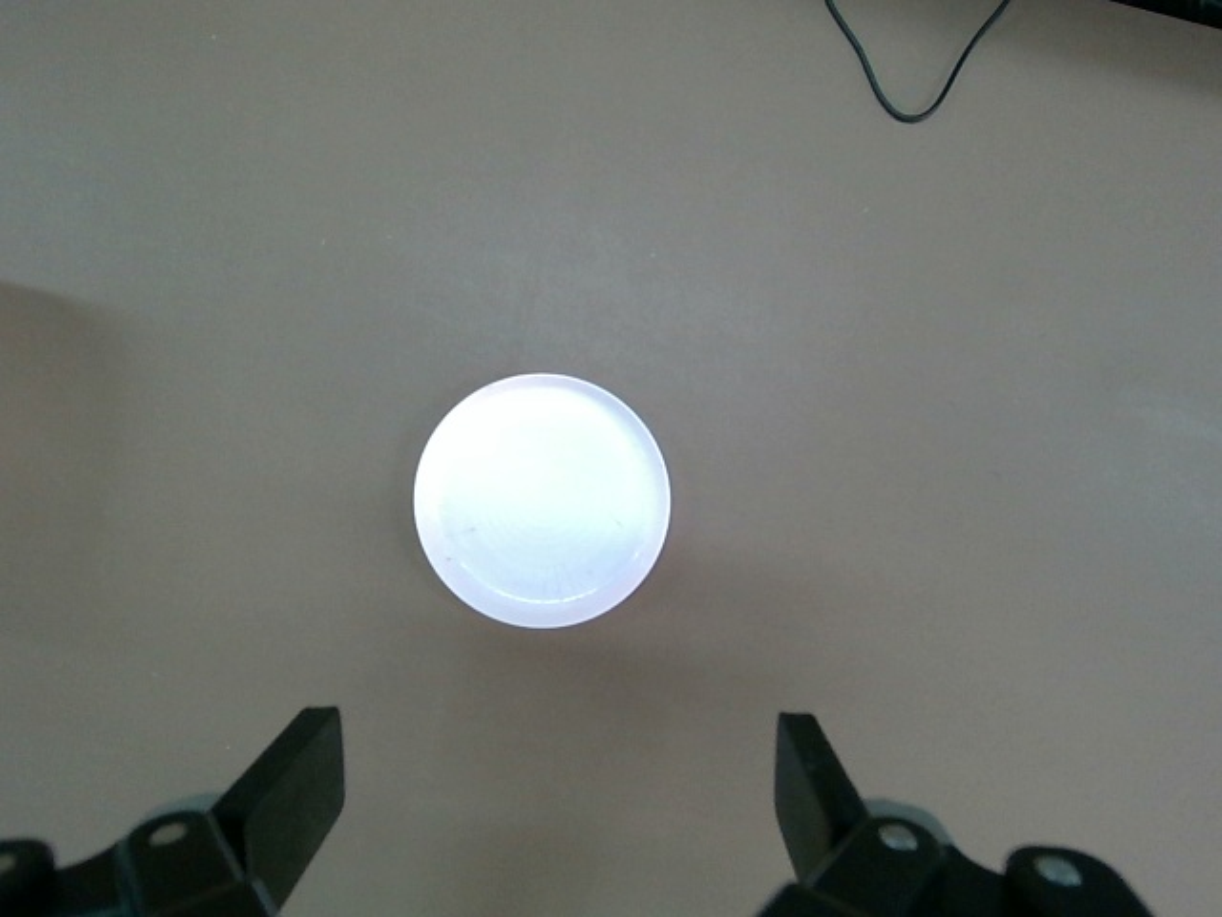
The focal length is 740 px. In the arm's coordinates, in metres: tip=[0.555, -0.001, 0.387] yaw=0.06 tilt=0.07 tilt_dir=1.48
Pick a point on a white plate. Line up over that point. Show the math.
White plate: pixel (541, 476)
Going straight down, the gripper lands at: (591, 517)
Offset right in the picture ≈ -0.036 m
Offset up in the picture ≈ 0.031 m
Picture right, in the arm's axes = (cos(yaw), sin(yaw)) = (cos(0.06), sin(0.06)) = (0.998, 0.060)
Picture up, in the arm's axes = (-sin(yaw), cos(yaw)) = (-0.060, 0.998)
Move = offset right × picture right + offset up × picture up = -0.036 × (0.998, 0.060) + 0.031 × (-0.060, 0.998) = (-0.038, 0.029) m
New position = tip + move = (0.555, -0.001) + (-0.038, 0.029) = (0.517, 0.028) m
Length of the move = √((-0.038)² + 0.029²) = 0.048 m
Already lined up (within 0.02 m)? 0.048 ≥ 0.02, so no
